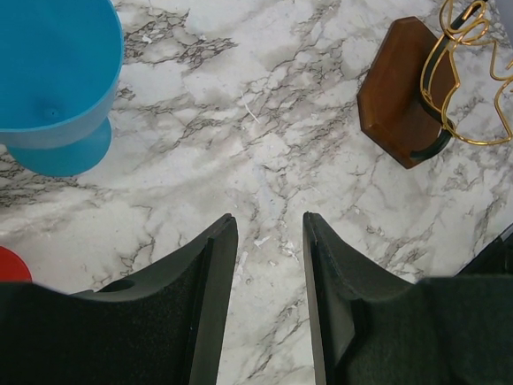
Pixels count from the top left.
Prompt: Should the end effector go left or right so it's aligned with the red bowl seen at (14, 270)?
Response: Left, no doubt.

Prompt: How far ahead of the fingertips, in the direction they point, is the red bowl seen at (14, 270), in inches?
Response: About 1.2 in.

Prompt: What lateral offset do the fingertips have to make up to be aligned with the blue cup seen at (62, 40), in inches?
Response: Looks like 4.8 in to the left.

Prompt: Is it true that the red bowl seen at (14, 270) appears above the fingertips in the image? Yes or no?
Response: No.

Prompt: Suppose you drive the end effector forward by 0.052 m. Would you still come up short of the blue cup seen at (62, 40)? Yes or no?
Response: yes

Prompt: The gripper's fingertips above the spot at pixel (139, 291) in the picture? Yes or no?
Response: Yes.

